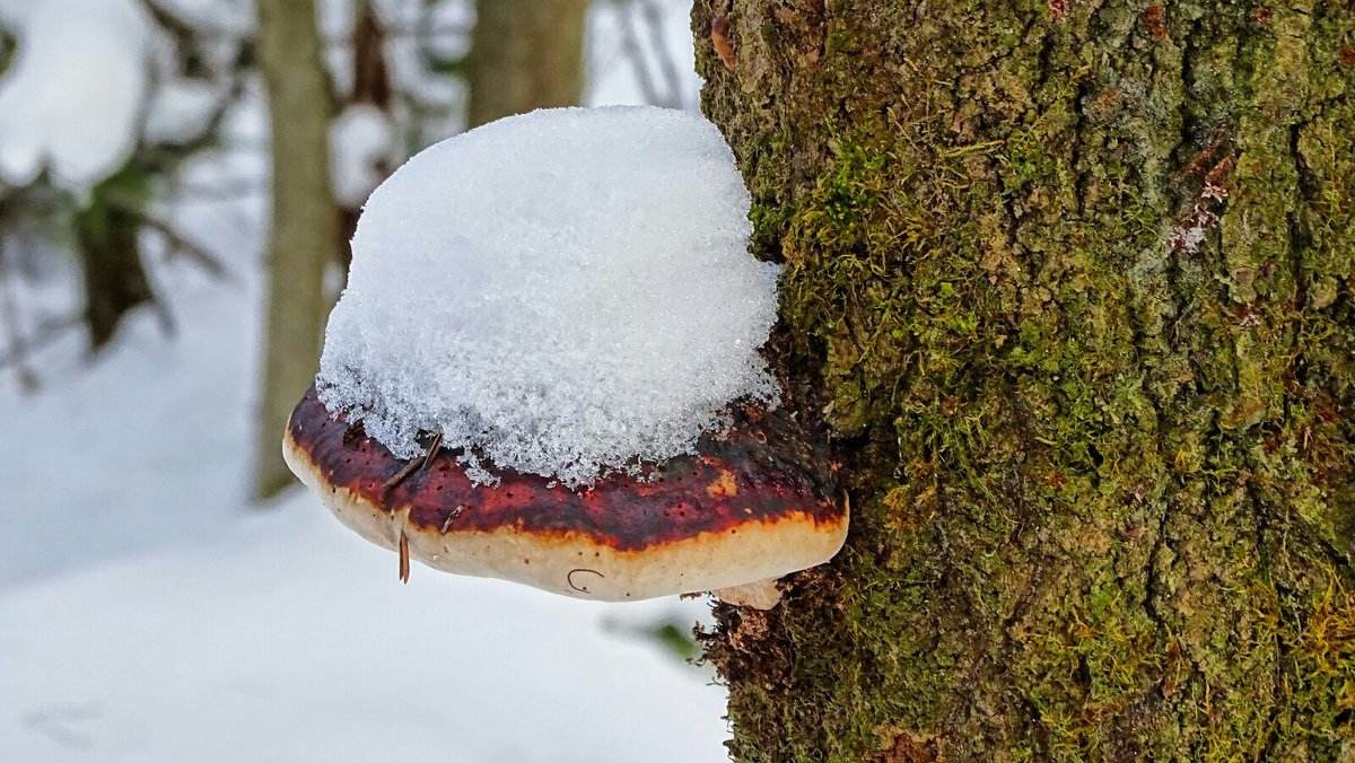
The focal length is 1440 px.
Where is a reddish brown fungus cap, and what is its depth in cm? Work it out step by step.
Location: (592, 526)
Edge pixels: (291, 470), (845, 526)
Size in the image = √((845 − 291)² + (526 − 470)²) = 557 px
Actual size ≈ 14.0 cm
Depth = focal length × actual size / size in the image = 1440 × 14.0 / 557 = 36.2 cm
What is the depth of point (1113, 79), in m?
0.362
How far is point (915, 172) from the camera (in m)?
0.371
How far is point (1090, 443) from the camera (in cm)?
36.8
